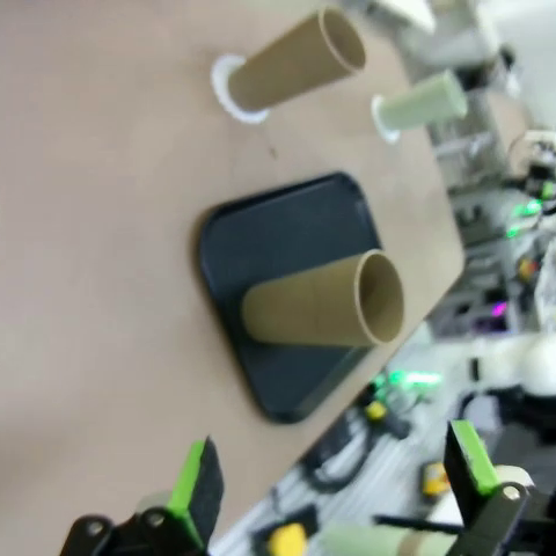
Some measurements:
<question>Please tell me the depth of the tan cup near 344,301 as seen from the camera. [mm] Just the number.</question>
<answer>345</answer>
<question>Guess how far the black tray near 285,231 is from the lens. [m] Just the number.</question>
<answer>0.521</answer>
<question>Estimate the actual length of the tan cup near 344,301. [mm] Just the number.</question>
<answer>165</answer>
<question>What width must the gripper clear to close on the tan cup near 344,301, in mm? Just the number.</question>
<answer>72</answer>
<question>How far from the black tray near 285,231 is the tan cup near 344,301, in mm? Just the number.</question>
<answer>201</answer>
